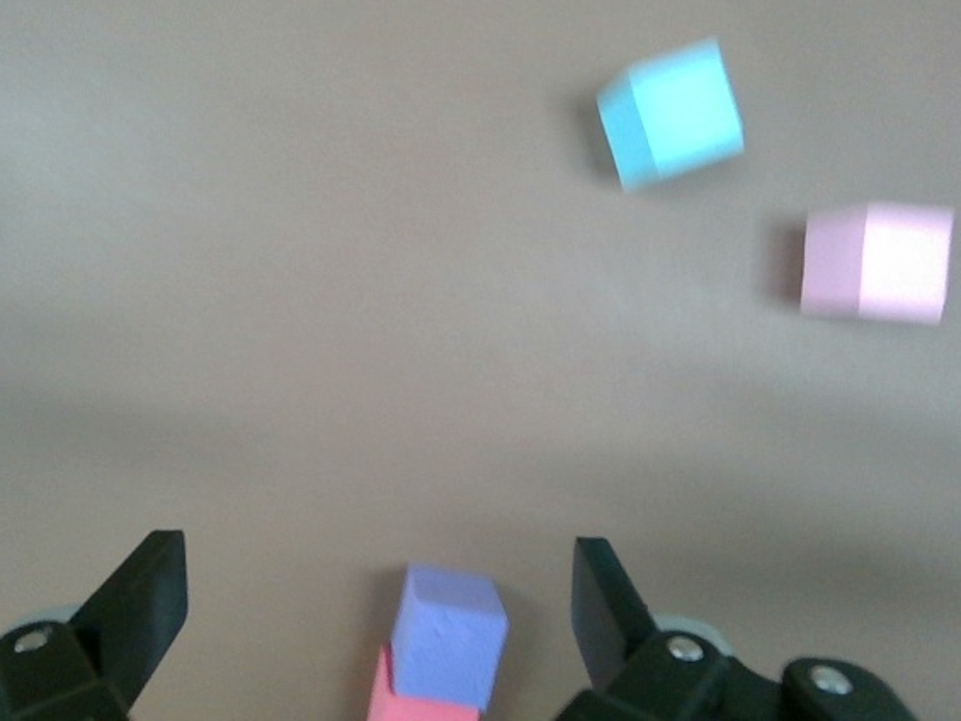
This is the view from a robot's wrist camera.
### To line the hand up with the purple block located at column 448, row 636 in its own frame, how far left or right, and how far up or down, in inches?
1.0 inches right and 5.9 inches down

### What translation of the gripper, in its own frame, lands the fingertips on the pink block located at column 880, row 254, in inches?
11.9 inches right, 3.2 inches up and 10.3 inches forward

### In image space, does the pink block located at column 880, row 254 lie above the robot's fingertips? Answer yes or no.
yes

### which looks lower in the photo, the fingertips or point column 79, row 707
point column 79, row 707

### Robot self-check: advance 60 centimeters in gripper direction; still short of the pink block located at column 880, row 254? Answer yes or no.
no

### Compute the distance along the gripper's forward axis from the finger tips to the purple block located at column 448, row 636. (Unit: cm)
22.4 centimeters

